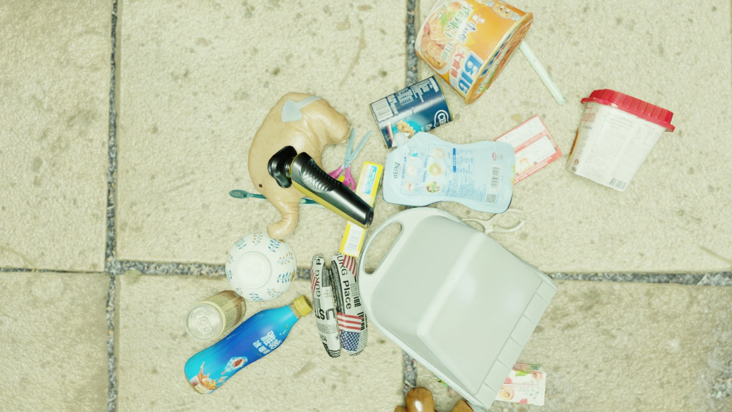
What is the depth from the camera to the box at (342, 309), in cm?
81.9
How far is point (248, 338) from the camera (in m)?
0.788
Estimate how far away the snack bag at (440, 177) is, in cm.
76.9
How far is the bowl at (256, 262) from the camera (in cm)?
82.3
